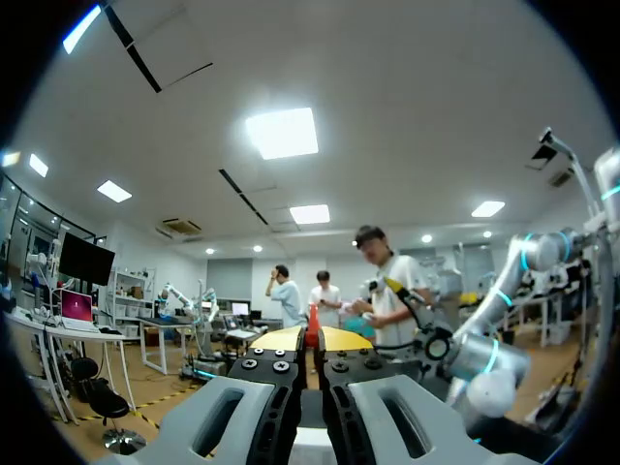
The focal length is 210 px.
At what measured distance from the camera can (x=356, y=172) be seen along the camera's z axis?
2.44m

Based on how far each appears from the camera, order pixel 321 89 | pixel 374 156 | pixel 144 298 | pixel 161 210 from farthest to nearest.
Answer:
pixel 144 298
pixel 161 210
pixel 374 156
pixel 321 89

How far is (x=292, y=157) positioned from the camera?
2.13 meters

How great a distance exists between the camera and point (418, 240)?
15.615ft

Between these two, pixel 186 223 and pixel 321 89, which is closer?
pixel 321 89

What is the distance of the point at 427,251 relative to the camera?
5.18 m

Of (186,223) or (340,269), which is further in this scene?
(340,269)

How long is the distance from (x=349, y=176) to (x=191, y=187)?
2168 millimetres

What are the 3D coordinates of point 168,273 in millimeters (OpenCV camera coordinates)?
(-3811, 892, 4304)

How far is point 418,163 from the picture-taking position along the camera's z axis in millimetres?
2196

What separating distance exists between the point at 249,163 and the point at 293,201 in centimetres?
105.4

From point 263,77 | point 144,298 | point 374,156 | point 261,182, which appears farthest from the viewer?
point 144,298

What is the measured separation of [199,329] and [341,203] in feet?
9.45

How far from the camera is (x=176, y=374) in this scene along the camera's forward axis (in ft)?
6.35

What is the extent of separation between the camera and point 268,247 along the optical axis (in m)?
4.85

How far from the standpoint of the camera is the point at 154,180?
211.9cm

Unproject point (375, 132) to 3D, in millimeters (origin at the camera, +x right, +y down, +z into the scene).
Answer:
(601, -1062, 1775)

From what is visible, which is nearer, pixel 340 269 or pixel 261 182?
pixel 261 182

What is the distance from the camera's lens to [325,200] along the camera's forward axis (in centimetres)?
308.7

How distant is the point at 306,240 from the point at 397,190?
232.5 cm

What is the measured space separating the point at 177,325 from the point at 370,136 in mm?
3441

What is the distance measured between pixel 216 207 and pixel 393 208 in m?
3.02

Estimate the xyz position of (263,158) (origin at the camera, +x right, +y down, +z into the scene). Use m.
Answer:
(-0.544, -0.872, 2.044)
